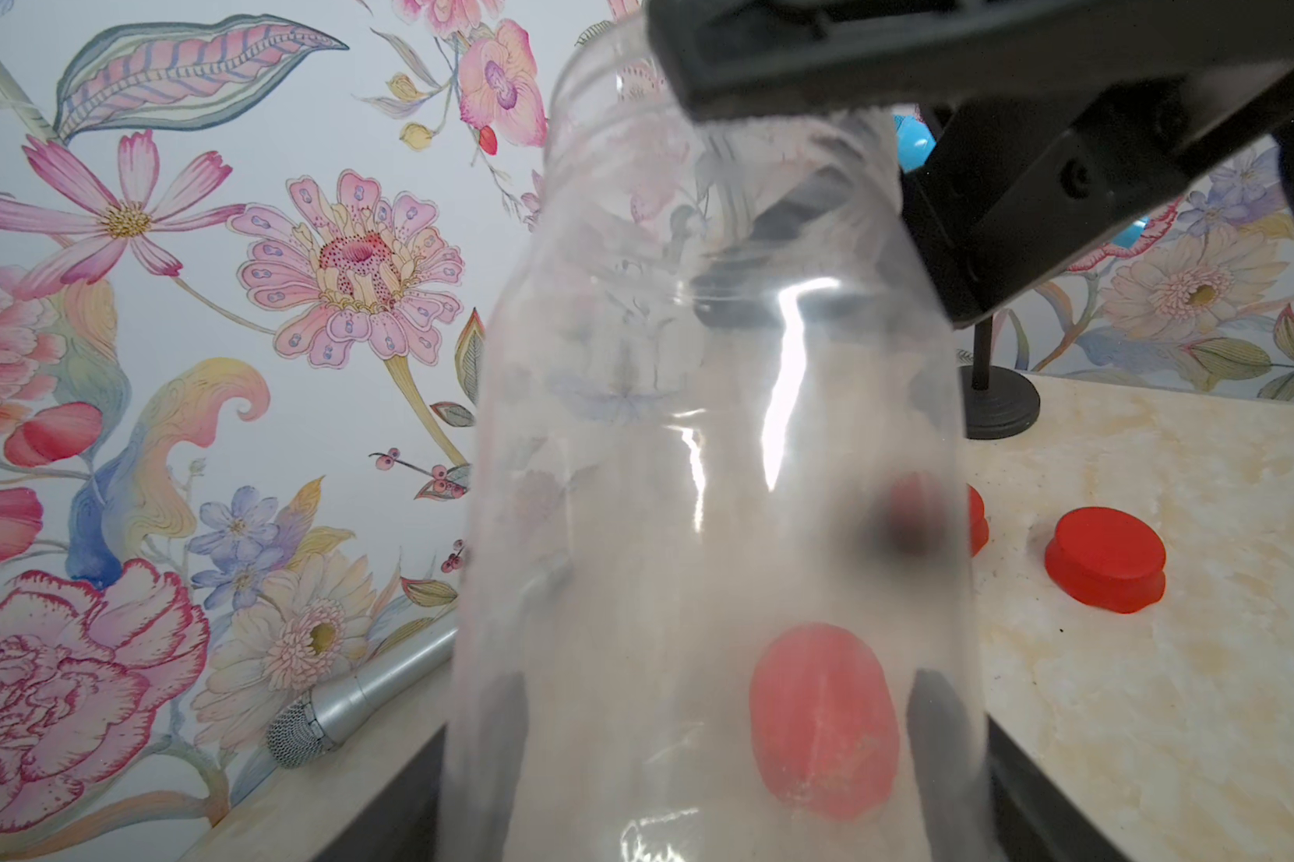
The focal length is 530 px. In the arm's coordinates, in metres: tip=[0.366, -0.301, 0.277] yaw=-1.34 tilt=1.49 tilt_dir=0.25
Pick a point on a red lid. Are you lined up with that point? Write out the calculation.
Red lid: at (1105, 554)
Spot straight below the gripper: (723, 703)
Error right in the picture ~ 0.228 m
Error up in the picture ~ 0.211 m
Picture right, in the arm's axes = (cos(yaw), sin(yaw)) = (cos(-1.34), sin(-1.34)) = (0.229, -0.973)
Picture up, in the arm's axes = (-sin(yaw), cos(yaw)) = (0.973, 0.229)
Move = error right * picture right + error up * picture up = 0.228 * (0.229, -0.973) + 0.211 * (0.973, 0.229) = (0.258, -0.174) m
Target = tip + move = (0.366, -0.301) + (0.258, -0.174) = (0.624, -0.475) m
Length of the move = sqrt(0.258**2 + (-0.174)**2) = 0.311 m
Lined up (within 0.02 m)? 0.311 >= 0.02, so no
